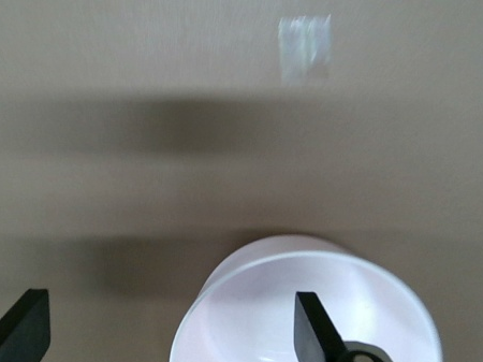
Input: aligned with the white cup at 233,344 within 2 cm? (yes/no)
Output: no
Input: how far do I still have to push forward to be even with the white cup at 233,344
Output: 5.7 cm
